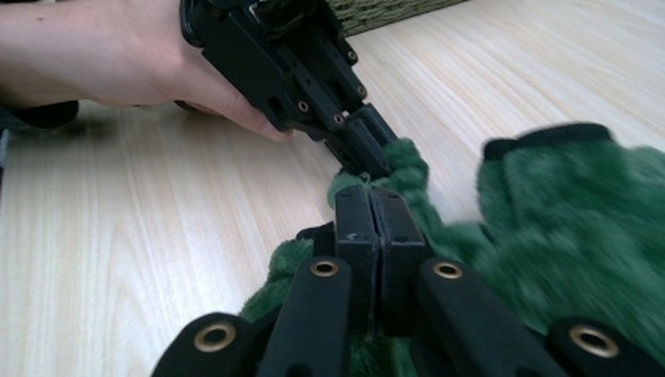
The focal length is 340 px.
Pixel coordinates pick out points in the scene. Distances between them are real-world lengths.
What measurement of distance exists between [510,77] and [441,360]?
256 mm

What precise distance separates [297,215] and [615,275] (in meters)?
0.15

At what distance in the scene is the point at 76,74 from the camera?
0.18 metres

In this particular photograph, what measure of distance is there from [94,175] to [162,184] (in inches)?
2.11

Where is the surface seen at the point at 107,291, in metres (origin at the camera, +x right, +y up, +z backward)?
(-0.123, -0.056, -0.185)

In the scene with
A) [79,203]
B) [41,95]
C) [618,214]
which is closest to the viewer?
[618,214]

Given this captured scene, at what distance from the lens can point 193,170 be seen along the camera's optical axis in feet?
0.76

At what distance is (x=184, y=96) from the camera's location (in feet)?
0.60

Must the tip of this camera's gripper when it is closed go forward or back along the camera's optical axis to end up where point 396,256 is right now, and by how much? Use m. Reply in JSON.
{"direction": "back", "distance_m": 0.038}

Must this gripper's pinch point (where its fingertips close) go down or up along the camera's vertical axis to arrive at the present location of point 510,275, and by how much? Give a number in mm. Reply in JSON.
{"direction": "down", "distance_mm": 25}

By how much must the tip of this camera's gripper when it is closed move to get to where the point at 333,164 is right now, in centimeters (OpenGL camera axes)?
(-0.8, 2.2, -11.1)

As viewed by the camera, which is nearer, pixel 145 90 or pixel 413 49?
pixel 145 90

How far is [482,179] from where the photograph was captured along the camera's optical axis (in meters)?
0.16

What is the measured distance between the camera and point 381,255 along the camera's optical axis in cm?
7.8

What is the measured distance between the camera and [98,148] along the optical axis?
25.0 centimetres

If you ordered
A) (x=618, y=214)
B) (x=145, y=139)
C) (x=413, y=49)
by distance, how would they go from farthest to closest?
(x=413, y=49), (x=145, y=139), (x=618, y=214)

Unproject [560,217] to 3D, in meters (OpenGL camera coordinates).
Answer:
(0.084, -0.011, -0.125)

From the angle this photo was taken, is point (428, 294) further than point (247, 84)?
No

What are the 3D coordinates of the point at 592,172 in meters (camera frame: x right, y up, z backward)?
(0.098, 0.006, -0.127)

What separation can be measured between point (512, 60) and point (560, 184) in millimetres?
179

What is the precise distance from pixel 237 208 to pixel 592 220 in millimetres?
175

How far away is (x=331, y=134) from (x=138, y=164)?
0.15 m

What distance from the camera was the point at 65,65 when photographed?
0.17 m

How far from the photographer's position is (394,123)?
0.787 feet

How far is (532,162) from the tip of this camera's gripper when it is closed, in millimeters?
82

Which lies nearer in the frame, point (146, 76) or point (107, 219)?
point (146, 76)

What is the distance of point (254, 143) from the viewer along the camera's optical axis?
9.45 inches
